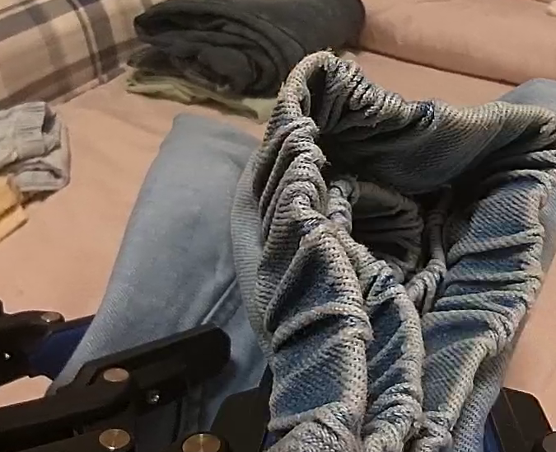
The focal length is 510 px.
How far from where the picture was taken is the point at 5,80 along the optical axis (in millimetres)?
485

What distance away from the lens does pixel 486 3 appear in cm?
51.8

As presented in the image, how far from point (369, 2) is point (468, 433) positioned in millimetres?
557

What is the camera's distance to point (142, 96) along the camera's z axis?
0.530m

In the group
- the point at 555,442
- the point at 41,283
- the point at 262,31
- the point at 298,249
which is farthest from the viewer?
the point at 262,31

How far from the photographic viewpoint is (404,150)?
0.108 meters

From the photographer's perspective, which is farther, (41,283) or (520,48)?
(520,48)

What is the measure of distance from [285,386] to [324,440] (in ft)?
0.048

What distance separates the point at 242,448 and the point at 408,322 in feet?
0.128

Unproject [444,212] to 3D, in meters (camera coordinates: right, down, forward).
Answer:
(0.040, -0.003, 0.118)

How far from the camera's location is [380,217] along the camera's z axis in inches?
4.63

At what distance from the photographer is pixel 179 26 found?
46.4 cm

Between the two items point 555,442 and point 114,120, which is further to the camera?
point 114,120

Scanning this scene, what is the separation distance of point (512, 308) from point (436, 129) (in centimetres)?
4.1

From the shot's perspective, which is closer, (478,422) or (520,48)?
(478,422)

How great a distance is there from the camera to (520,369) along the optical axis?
9.03 inches

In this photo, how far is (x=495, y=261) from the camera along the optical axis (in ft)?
0.343

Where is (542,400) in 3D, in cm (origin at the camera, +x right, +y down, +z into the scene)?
(12.4, 8.7, 21.2)

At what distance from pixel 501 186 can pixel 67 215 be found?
1.114ft

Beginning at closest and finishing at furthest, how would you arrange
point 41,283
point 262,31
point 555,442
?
1. point 555,442
2. point 41,283
3. point 262,31

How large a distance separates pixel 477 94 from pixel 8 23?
514 mm

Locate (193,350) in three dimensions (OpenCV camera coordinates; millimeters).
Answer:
(-25, 36, 144)

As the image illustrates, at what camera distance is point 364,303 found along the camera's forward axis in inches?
3.72
